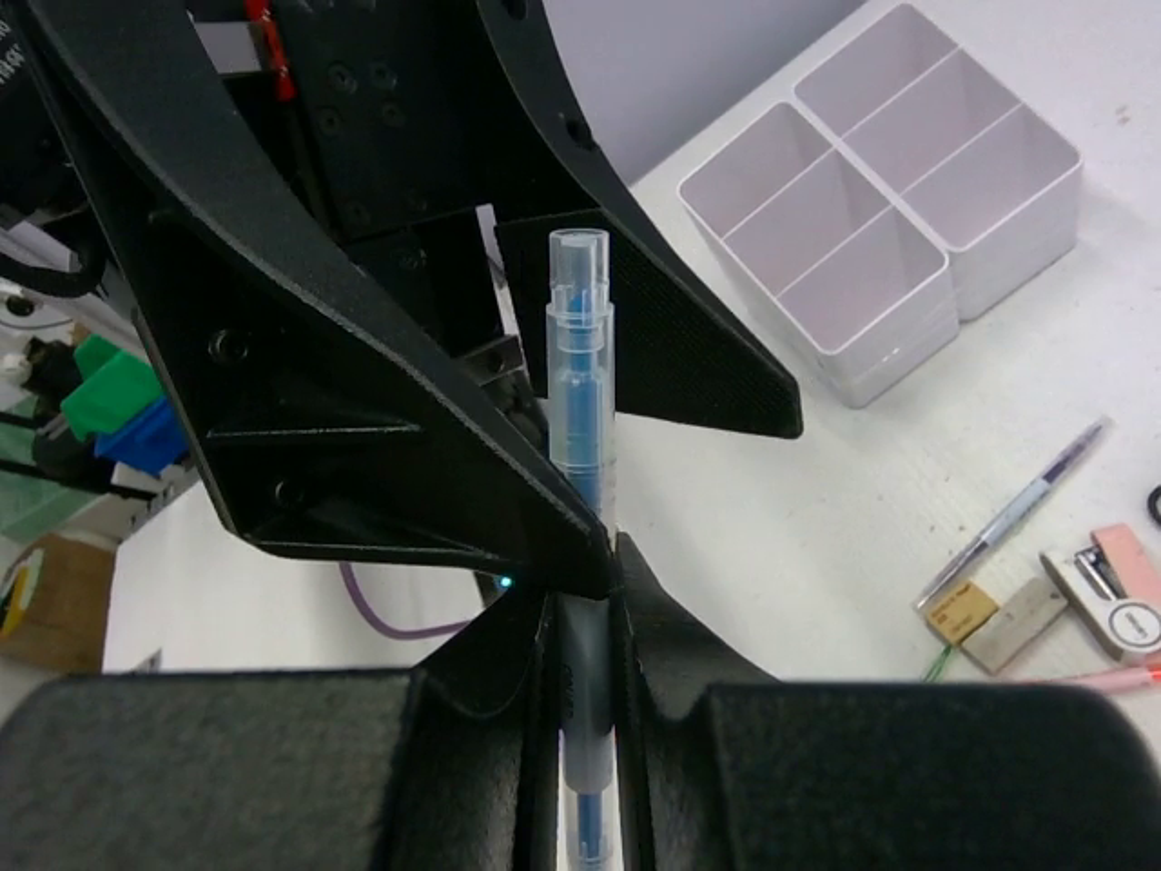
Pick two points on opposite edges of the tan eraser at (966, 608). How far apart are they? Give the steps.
Physical span ~ 3.4 cm
Opposite edges: (938, 634), (985, 592)
Span in pixels = sqrt((985 - 938)**2 + (634 - 592)**2) = 63 px
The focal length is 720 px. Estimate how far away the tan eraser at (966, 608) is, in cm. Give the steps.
Depth = focal length * physical span / span in pixels = 720 * 3.4 / 63 = 38.9 cm
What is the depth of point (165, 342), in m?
0.121
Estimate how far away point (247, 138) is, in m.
0.113
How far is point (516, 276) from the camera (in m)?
0.168
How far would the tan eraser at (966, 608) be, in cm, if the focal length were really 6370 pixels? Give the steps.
Depth = focal length * physical span / span in pixels = 6370 * 3.4 / 63 = 343.8 cm
